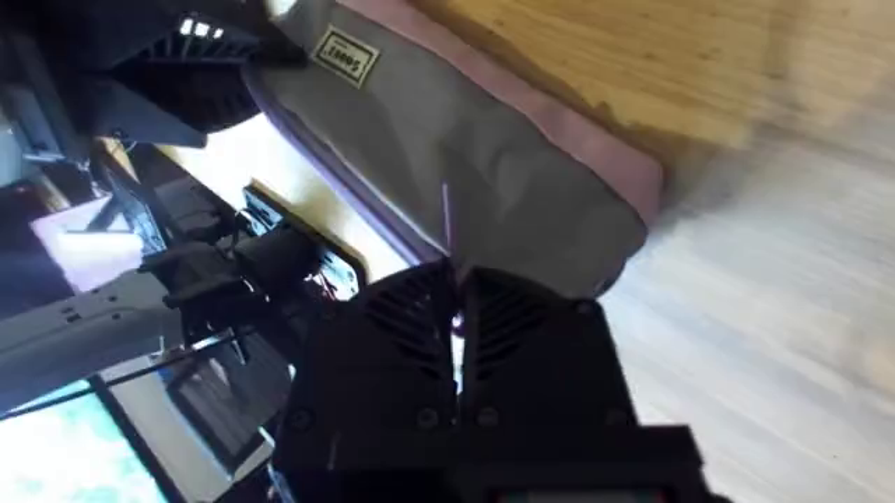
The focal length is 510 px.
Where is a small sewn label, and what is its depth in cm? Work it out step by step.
Location: (346, 56)
Edge pixels: (335, 72), (355, 40)
Span in pixels = sqrt((355 - 335)^2 + (72 - 40)^2) = 38 px
True span ≈ 1.9 cm
Distance from the camera = focal length * true span / span in pixels = 510 * 1.9 / 38 = 25.5 cm
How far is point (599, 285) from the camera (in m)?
0.210
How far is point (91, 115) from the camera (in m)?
0.247
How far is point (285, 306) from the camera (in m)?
0.533
